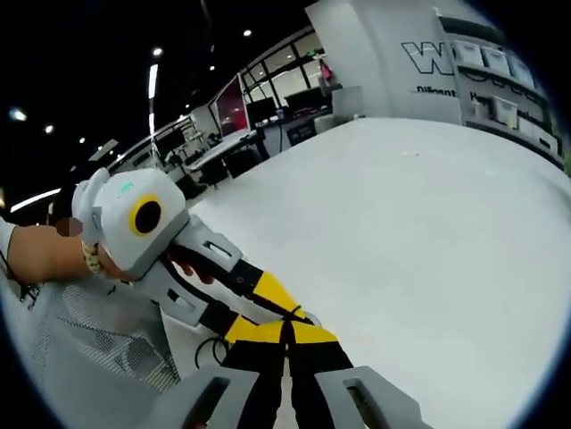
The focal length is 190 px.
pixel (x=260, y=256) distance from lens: 25 cm
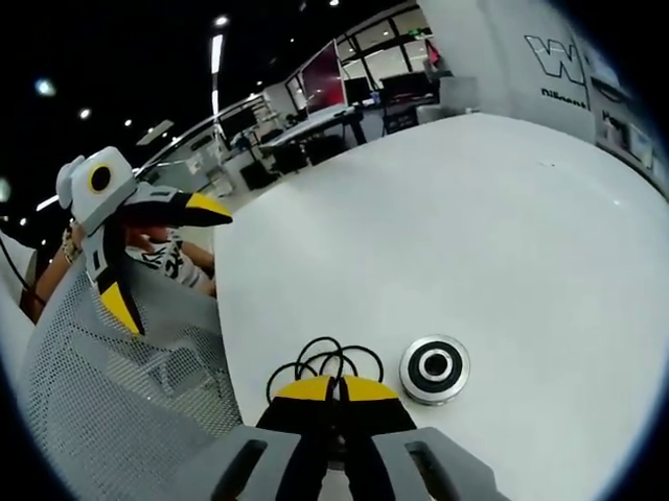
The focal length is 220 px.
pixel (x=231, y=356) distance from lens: 18 cm
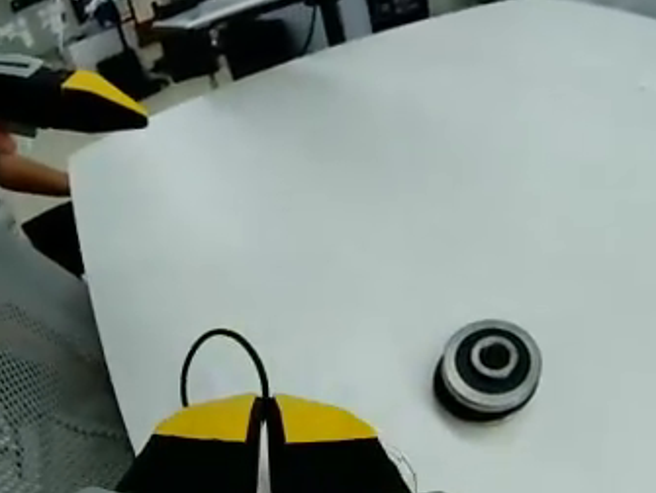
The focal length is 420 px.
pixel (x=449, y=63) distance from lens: 49 cm
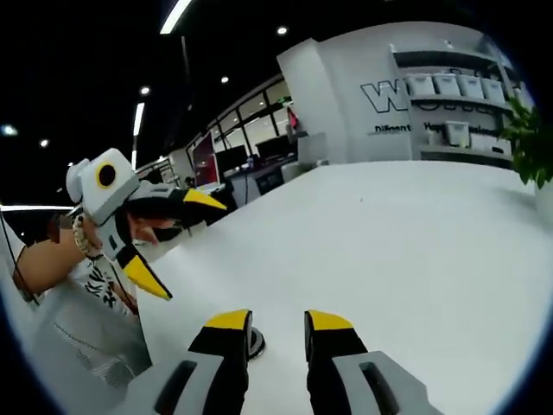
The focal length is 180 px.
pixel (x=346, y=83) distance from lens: 178 cm
